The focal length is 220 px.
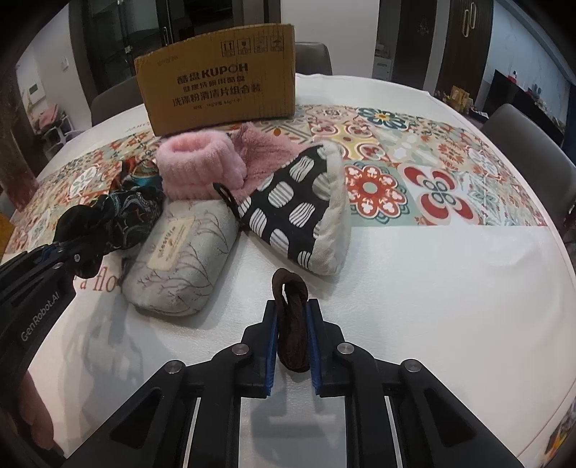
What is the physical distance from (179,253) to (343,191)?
114mm

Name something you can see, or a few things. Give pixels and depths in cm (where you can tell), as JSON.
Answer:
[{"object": "brown hair tie", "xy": [292, 324]}, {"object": "spotted pouch", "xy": [298, 205], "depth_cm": 14.1}]

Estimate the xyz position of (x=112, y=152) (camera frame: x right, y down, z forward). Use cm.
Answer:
(-35.1, -18.7, 29.8)

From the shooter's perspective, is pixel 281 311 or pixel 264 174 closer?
pixel 281 311

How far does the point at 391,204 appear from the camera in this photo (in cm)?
19.2

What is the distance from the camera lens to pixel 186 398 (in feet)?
0.181

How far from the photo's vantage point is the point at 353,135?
267mm

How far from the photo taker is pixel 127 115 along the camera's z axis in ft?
1.481

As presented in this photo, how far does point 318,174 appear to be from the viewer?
13.3 cm

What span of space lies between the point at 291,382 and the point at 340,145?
9.97 inches

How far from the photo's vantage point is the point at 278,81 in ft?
0.790

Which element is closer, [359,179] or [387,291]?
[387,291]

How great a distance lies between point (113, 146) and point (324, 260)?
0.489 meters

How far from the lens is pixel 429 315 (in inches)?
5.26

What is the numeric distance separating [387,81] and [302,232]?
12.613 feet

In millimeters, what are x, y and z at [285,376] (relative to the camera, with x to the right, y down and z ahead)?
(-4, 76, 116)

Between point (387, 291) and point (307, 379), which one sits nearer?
point (307, 379)

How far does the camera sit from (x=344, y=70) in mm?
1063
